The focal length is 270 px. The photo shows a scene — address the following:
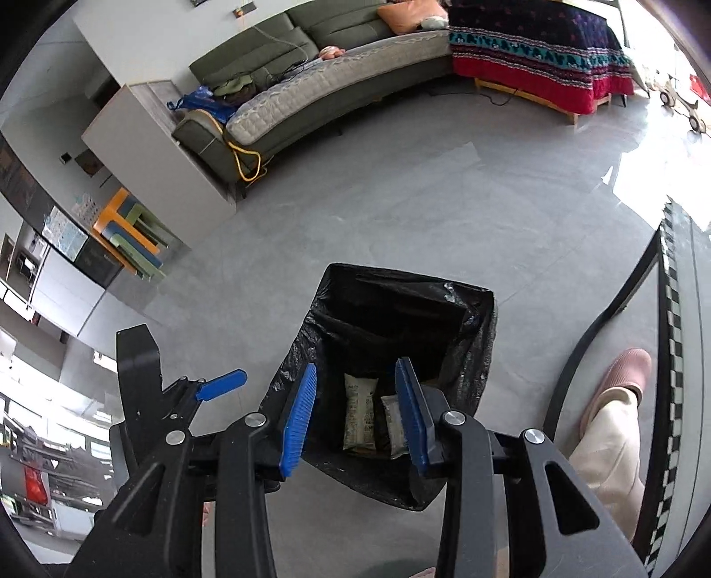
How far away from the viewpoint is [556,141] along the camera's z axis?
782mm

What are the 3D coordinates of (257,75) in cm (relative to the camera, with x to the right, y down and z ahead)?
(-61.1, -138.4, 118.0)

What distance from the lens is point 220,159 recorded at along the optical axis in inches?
44.36

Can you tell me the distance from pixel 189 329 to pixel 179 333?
0.09m

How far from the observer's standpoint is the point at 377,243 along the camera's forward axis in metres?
0.84

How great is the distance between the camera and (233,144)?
1.09m

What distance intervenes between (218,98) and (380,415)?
171.0cm

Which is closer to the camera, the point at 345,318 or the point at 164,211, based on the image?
the point at 345,318

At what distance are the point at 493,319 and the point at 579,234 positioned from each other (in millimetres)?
530

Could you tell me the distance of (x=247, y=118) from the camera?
1016 mm

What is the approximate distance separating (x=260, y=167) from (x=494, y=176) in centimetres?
115.9

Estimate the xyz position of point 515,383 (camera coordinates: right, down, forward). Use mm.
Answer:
(341, 179, 498)

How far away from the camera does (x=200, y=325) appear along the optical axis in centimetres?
101.0

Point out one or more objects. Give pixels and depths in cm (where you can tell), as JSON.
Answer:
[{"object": "sofa", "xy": [311, 89], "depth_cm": 102.8}, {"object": "wrappers", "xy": [357, 411], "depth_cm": 54.8}, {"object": "red cover", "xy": [533, 58]}]

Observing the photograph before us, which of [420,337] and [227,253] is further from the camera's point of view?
[227,253]

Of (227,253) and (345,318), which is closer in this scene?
(345,318)

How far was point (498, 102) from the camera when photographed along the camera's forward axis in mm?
1044

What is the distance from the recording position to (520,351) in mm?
526
